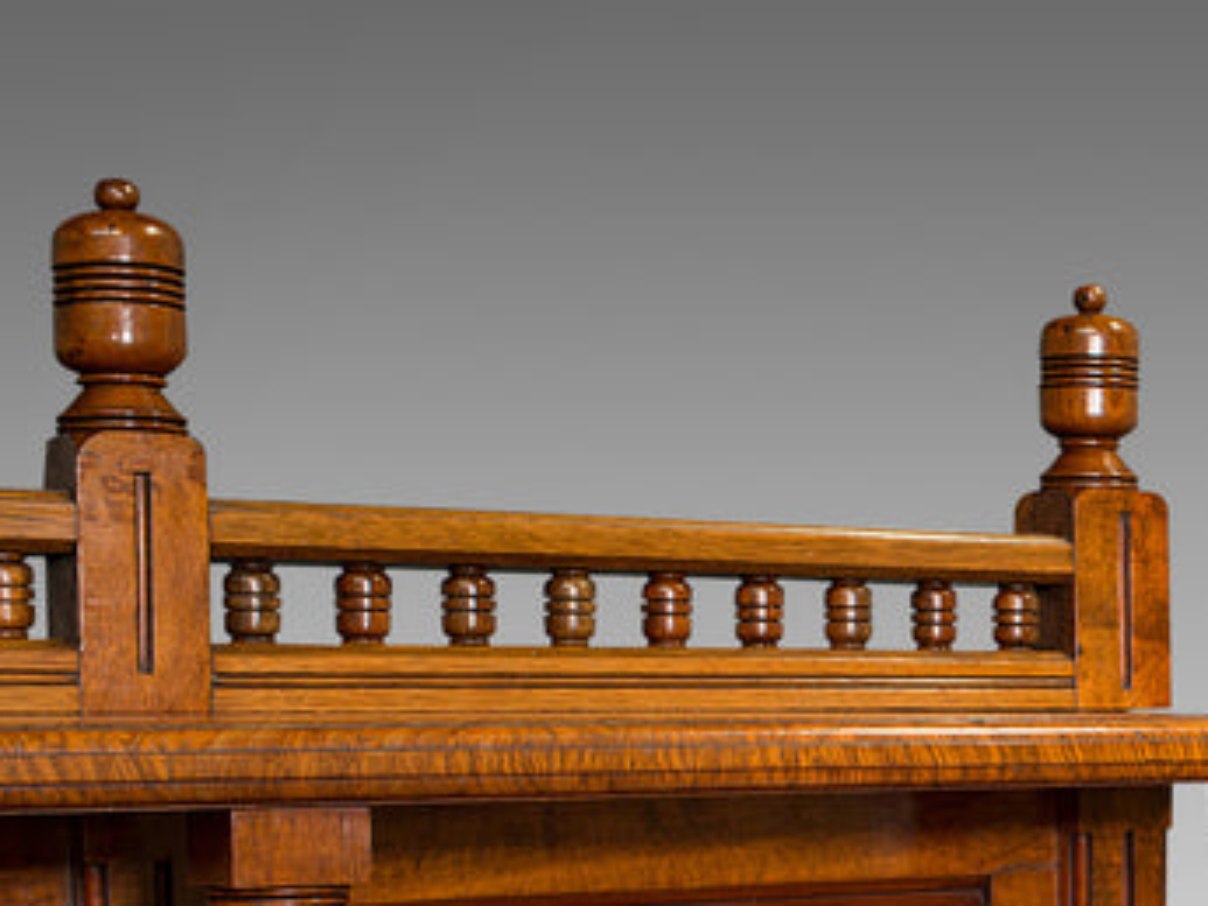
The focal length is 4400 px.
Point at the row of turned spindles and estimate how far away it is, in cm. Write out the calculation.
Location: (660, 610)
Opposite edges: (225, 603), (1038, 617)
Apparent span = √((1038 - 225)² + (617 - 603)²) = 813 px
True span ≈ 37.7 cm
Depth = focal length · true span / apparent span = 4400 · 37.7 / 813 = 204.0 cm
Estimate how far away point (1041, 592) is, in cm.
223.5
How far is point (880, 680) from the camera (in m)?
2.140
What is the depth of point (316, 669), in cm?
195.1
